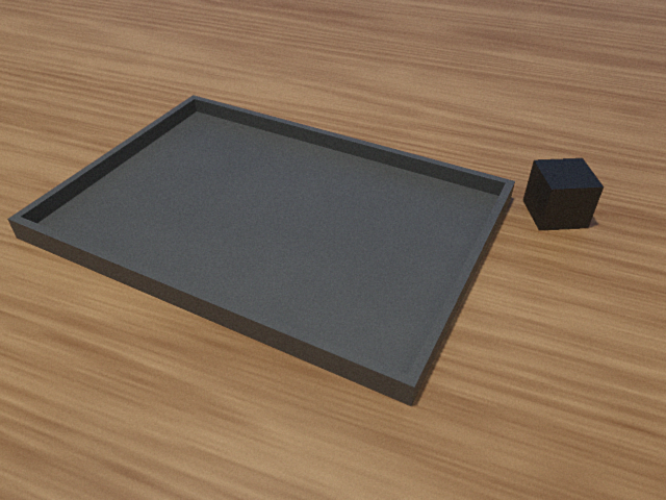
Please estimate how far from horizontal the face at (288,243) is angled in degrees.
0 deg

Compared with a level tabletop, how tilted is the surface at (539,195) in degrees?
90 deg

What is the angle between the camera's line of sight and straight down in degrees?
48 deg

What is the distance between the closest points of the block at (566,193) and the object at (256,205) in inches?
0.2 in

